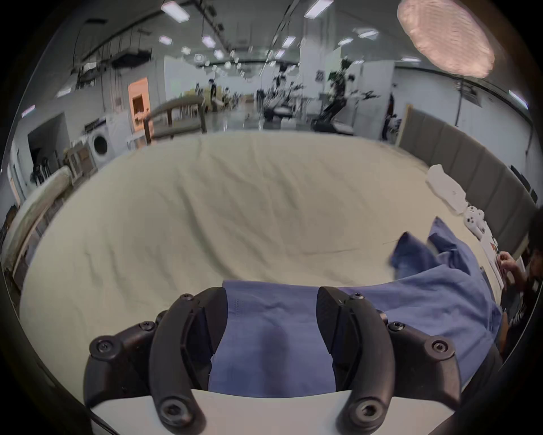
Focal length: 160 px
Measured from the camera, the spot at <267, 197> is 11.8 inches away.
The estimated depth of the spot at <342, 208> from the camera is 11.2 inches.
The distance from the camera to the spot at <295, 320> is 5.5 inches.
By my estimate, the spot at <293, 265> is 7.7 inches from the camera.
